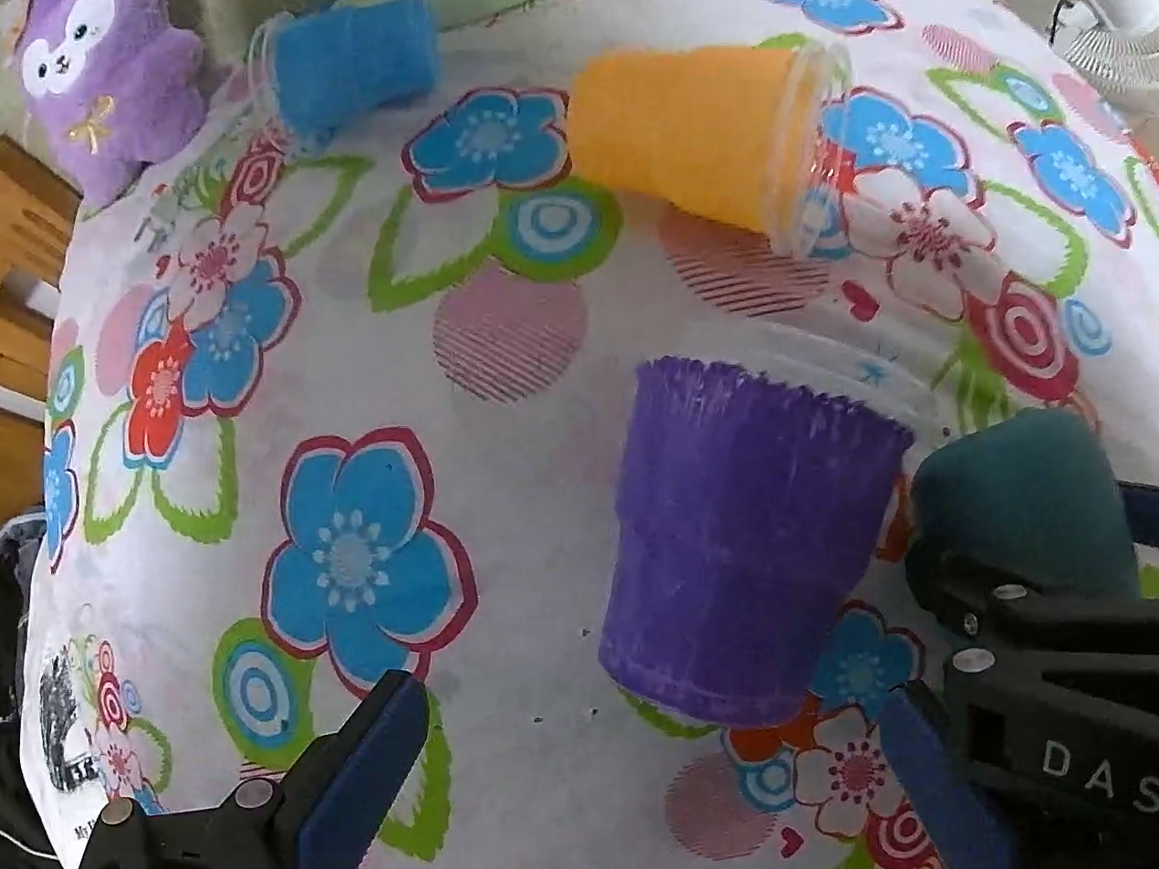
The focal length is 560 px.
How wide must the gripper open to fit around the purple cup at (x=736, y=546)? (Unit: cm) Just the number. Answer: 6
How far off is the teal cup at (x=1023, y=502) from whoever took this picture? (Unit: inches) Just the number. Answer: 5
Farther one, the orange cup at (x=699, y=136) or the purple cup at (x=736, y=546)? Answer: orange cup
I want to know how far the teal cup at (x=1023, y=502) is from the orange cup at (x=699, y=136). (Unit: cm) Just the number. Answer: 13
